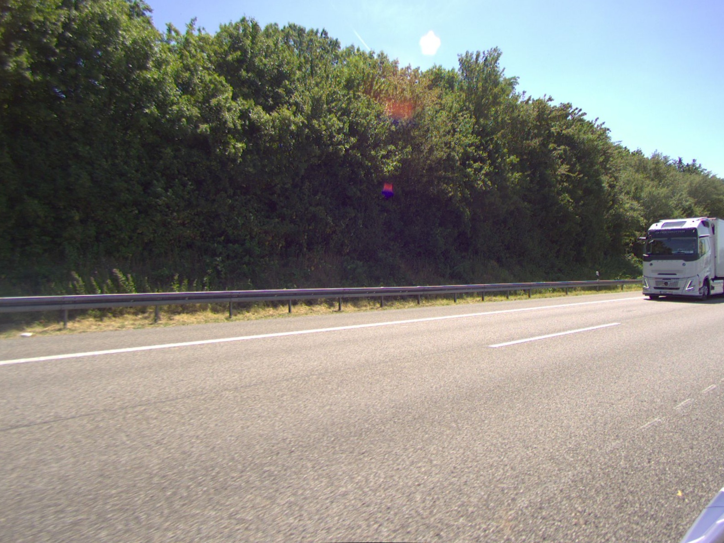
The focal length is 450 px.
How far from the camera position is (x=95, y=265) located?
14630 millimetres

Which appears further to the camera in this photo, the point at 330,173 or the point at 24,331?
the point at 330,173

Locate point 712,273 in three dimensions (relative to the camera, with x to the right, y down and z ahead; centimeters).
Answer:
(1665, 9, 2088)

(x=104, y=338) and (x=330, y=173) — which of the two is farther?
(x=330, y=173)

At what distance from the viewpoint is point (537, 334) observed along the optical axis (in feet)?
31.9

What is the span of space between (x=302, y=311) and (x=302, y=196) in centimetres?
609

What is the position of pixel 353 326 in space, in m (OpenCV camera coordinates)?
(-0.21, 1.29, 11.01)

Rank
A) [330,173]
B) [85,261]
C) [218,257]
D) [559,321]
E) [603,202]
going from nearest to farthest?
[559,321], [85,261], [218,257], [330,173], [603,202]

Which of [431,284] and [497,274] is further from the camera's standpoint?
[497,274]

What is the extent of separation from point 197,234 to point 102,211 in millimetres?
3053

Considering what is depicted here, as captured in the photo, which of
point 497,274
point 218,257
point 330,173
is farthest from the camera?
point 497,274

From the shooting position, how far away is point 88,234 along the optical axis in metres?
14.6

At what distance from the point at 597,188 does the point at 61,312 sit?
120 ft

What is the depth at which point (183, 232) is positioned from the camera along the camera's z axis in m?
16.0

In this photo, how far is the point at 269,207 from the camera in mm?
20731

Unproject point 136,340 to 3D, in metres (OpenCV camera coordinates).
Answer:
(-4.36, 1.30, 8.86)

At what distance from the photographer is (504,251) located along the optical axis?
94.4 ft

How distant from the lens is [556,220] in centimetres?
3331

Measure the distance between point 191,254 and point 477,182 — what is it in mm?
15893

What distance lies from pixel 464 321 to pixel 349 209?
377 inches

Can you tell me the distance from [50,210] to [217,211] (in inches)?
202

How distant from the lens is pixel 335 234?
20.0 meters

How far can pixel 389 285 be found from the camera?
55.1 feet
